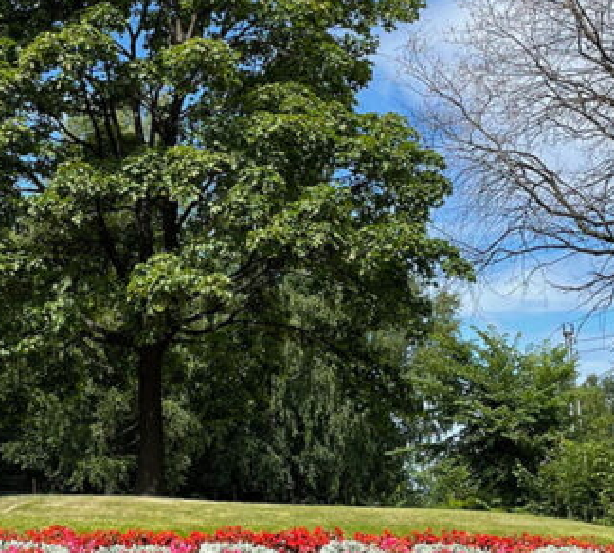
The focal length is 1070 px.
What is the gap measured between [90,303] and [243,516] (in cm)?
475

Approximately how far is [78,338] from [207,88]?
544 cm

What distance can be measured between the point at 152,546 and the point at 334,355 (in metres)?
8.10

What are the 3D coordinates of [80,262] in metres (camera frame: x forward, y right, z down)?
(20.56, -4.42, -0.27)

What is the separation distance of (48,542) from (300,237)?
6.37 m

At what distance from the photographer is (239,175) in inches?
716

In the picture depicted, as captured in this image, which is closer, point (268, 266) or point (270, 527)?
point (270, 527)

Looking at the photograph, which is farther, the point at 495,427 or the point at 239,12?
the point at 495,427

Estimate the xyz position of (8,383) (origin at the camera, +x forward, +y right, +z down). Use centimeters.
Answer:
(2367, -672, 242)

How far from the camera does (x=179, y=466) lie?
123ft

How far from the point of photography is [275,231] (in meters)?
17.8

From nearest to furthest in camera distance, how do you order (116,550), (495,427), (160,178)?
(116,550)
(160,178)
(495,427)

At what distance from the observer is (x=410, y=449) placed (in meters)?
36.3

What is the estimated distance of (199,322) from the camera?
23684mm

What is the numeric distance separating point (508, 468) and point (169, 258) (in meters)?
19.9

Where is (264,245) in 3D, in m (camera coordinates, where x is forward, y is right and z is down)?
(18.15, -0.74, -0.54)

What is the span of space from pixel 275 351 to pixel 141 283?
6.85 m

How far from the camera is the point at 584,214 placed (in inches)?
509

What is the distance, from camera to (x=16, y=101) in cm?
1880

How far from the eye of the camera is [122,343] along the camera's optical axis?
2102cm

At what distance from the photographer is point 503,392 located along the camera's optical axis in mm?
34948

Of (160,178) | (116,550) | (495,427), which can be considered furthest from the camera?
(495,427)
